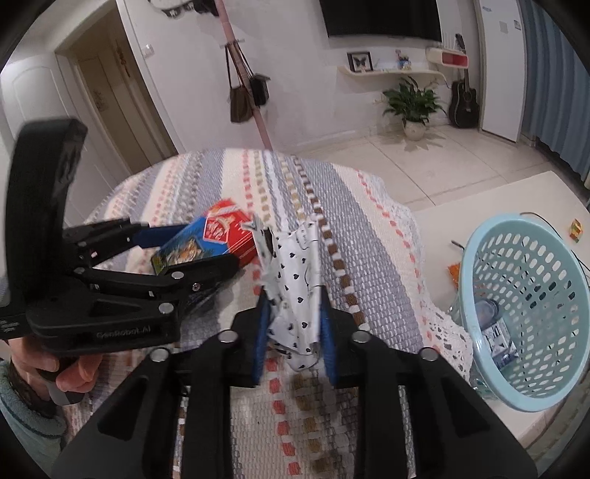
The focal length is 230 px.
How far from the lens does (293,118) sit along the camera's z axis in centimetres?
158.4

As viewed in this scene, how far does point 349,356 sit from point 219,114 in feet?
5.83

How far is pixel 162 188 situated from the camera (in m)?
0.28

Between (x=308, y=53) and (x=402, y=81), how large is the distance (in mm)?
812

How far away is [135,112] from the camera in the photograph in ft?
7.06

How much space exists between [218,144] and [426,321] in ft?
6.02

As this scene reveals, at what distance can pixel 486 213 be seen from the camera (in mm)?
522

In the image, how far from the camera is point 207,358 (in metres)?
0.07

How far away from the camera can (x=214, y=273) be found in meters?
0.13

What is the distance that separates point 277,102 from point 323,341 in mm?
1744

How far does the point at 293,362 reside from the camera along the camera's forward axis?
0.10 m

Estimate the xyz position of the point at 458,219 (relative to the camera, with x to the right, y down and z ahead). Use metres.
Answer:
(0.471, -0.056, 0.531)

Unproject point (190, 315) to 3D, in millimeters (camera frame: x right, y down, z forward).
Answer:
(-76, 56, 146)

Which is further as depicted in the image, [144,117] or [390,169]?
[144,117]

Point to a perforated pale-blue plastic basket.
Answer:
(523,313)

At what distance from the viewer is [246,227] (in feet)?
0.53

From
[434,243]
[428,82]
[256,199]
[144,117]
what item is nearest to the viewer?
[256,199]

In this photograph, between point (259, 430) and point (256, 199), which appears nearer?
point (259, 430)

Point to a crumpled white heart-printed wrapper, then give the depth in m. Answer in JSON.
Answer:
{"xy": [295, 280], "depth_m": 0.125}
